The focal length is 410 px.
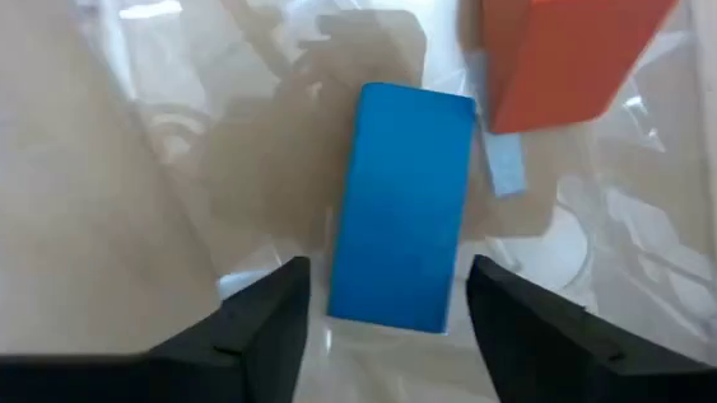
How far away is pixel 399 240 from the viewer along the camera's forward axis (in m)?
0.098

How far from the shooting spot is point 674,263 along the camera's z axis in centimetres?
12.4

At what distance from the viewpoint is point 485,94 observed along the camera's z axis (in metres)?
0.110

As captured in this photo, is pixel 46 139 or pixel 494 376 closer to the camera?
pixel 494 376

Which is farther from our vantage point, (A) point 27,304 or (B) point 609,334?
(A) point 27,304

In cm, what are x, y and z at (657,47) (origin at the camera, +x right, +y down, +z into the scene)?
(7.8, -4.0, 10.6)

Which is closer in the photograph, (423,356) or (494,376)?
(494,376)

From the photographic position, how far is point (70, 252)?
126 mm

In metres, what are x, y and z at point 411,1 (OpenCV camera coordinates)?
(0.013, -0.050, 0.104)

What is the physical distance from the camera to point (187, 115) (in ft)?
0.369

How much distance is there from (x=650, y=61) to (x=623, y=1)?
0.146 ft

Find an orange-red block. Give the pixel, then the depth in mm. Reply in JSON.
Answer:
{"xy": [569, 38], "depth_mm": 79}

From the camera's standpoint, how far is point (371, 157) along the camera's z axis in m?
0.098

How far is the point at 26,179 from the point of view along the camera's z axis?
11.9cm

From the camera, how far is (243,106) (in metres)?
0.112

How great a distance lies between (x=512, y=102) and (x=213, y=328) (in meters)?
0.077

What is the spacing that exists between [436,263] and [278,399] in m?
0.046

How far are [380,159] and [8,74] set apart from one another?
0.103 meters

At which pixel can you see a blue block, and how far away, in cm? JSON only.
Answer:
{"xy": [403, 207], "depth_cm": 9.8}
